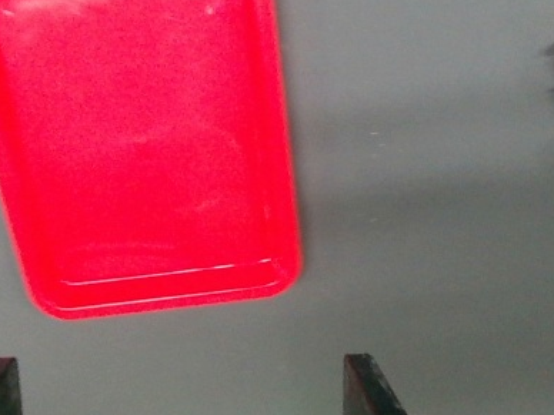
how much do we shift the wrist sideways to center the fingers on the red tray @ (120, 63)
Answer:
Left 7.7 cm.
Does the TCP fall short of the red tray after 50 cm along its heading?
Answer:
Nope.
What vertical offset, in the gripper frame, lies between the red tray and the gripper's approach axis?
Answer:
Up 13.9 cm.
